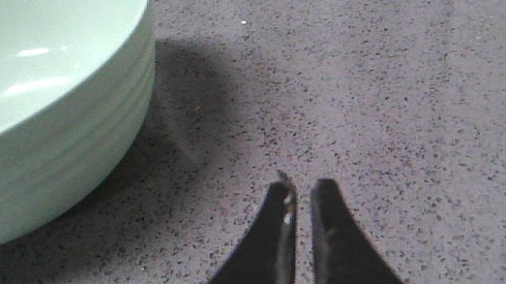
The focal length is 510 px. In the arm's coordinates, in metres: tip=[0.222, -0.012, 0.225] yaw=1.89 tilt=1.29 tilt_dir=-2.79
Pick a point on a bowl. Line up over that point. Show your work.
Bowl: at (59, 40)
Going straight down, the gripper lands: below the image
Error right in the image ≈ -0.162 m
Error up in the image ≈ 0.213 m
Image right, in the arm's axes = (cos(yaw), sin(yaw)) = (cos(1.89), sin(1.89)) = (-0.314, 0.949)
Image up, in the arm's axes = (-sin(yaw), cos(yaw)) = (-0.949, -0.314)
Move = error right * image right + error up * image up = -0.162 * (-0.314, 0.949) + 0.213 * (-0.949, -0.314) = (-0.151, -0.221) m
Target = tip + move = (0.222, -0.012) + (-0.151, -0.221) = (0.071, -0.233) m
Length of the move = sqrt((-0.151)^2 + (-0.221)^2) = 0.268 m
Lined up before the move (within 0.02 m)? 0.268 >= 0.02, so no
